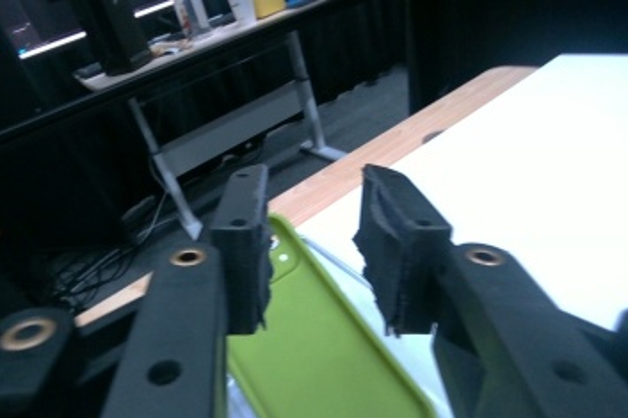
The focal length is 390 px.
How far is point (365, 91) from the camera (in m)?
2.509
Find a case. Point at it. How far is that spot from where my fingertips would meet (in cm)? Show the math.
Where the fingertips would meet: at (325, 235), depth ≈ 11.2 cm
Case: at (322, 356), depth ≈ 20.3 cm
Ahead = object depth - fingertip depth = 20.3 - 11.2 = 9.1 cm
Right of the fingertips ≈ 0.8 cm
Down from the fingertips ≈ 6.9 cm
Total distance = √(ahead² + right² + down²) = √(9.1² + 0.8² + 6.9²) = 11.4 cm
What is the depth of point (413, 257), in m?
0.082
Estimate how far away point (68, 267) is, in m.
1.719
